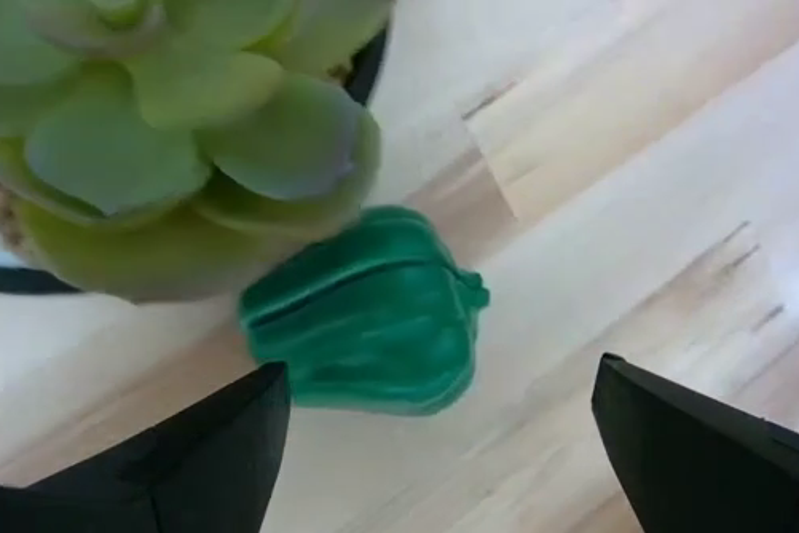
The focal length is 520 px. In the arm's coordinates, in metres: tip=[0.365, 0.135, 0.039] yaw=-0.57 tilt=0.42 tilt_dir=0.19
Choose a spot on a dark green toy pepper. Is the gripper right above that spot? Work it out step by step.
Dark green toy pepper: at (361, 313)
Going straight down, the gripper lands at: (427, 376)
Error right in the image ~ -0.015 m
Error up in the image ~ 0.014 m
Image right, in the arm's axes = (cos(yaw), sin(yaw)) = (cos(-0.57), sin(-0.57)) = (0.842, -0.540)
Image up, in the arm's axes = (-sin(yaw), cos(yaw)) = (0.540, 0.842)
Move = error right * image right + error up * image up = -0.015 * (0.842, -0.540) + 0.014 * (0.540, 0.842) = (-0.005, 0.020) m
New position = tip + move = (0.365, 0.135) + (-0.005, 0.020) = (0.360, 0.155) m
Distance to move = sqrt((-0.005)**2 + 0.020**2) = 0.021 m
Lined up (within 0.02 m)? 0.021 >= 0.02, so no
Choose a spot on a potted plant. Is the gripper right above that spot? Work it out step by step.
Potted plant: at (131, 130)
Going straight down, the gripper lands at: (427, 376)
Error right in the image ~ -0.053 m
Error up in the image ~ 0.041 m
Image right, in the arm's axes = (cos(yaw), sin(yaw)) = (cos(-0.57), sin(-0.57)) = (0.842, -0.540)
Image up, in the arm's axes = (-sin(yaw), cos(yaw)) = (0.540, 0.842)
Move = error right * image right + error up * image up = -0.053 * (0.842, -0.540) + 0.041 * (0.540, 0.842) = (-0.022, 0.063) m
New position = tip + move = (0.365, 0.135) + (-0.022, 0.063) = (0.343, 0.198) m
Distance to move = sqrt((-0.022)**2 + 0.063**2) = 0.067 m
Lined up (within 0.02 m)? 0.067 >= 0.02, so no
